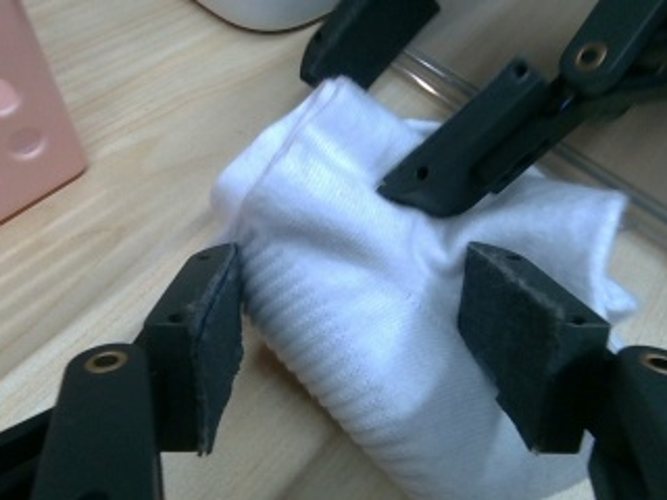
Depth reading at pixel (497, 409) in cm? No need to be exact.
About 8 centimeters.

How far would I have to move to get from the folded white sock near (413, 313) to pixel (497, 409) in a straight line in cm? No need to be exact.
~2 centimeters

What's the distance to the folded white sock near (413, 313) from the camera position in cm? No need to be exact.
Depth: 9 centimeters.

